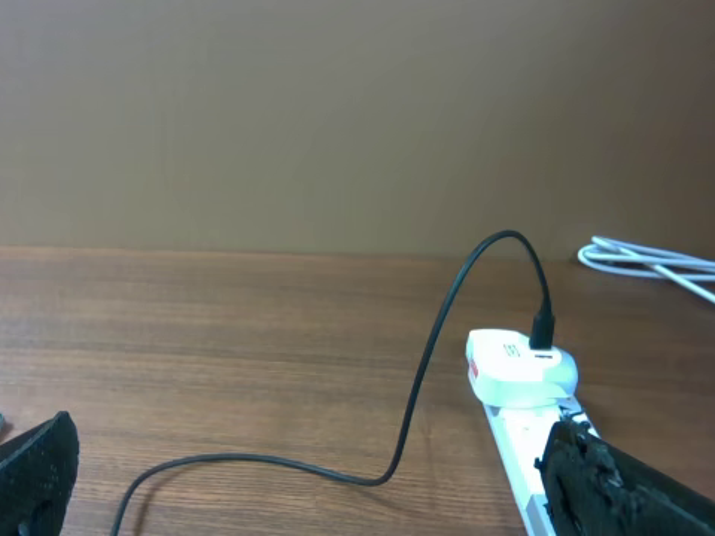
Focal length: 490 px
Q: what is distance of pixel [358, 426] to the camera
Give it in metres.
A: About 0.360 metres
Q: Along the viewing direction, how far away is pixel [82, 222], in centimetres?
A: About 61.3 centimetres
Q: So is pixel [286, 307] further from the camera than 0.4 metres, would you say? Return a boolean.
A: True
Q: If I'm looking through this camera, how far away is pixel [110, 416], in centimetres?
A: About 34.9 centimetres
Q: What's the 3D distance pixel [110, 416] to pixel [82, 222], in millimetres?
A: About 364 millimetres
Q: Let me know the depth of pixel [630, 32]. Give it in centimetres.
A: About 54.3 centimetres
